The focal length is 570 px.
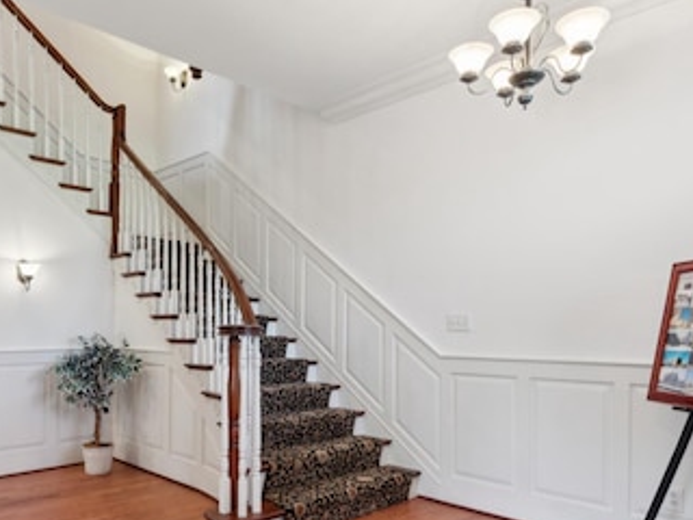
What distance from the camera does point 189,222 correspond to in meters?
4.19

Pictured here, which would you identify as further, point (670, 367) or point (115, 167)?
point (115, 167)

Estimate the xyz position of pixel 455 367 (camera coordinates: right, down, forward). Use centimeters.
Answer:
(69, 74, 395)

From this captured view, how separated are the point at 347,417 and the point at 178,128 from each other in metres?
3.97

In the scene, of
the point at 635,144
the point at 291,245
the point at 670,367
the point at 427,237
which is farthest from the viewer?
the point at 291,245

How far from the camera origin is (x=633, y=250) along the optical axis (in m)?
3.37

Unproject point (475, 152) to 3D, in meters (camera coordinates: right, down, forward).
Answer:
(0.78, -0.67, 3.99)

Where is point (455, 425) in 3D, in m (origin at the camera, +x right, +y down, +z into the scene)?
(0.70, 1.13, 3.92)

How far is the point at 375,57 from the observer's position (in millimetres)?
3941

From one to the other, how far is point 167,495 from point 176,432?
54 cm

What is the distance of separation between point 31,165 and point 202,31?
219 cm

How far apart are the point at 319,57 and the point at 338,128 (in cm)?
95

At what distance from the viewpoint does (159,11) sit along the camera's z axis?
318 cm

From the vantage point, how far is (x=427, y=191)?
165 inches

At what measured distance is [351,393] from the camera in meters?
4.44

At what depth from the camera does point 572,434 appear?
3488 millimetres

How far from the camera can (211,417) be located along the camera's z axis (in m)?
3.84

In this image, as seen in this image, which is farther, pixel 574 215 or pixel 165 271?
pixel 165 271

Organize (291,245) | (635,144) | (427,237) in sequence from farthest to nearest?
(291,245) → (427,237) → (635,144)

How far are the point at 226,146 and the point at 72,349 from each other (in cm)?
250

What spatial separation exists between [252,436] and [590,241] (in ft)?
7.17

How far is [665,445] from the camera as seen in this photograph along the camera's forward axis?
3.22 m

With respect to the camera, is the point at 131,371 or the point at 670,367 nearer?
the point at 670,367
